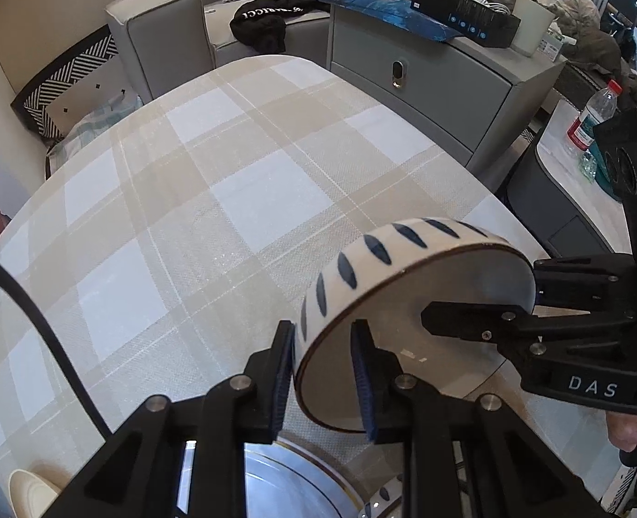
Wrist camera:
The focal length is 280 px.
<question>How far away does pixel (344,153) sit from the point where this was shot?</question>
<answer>About 239 mm</answer>
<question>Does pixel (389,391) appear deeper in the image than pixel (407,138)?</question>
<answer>Nope</answer>
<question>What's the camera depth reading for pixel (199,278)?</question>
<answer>About 188 mm</answer>
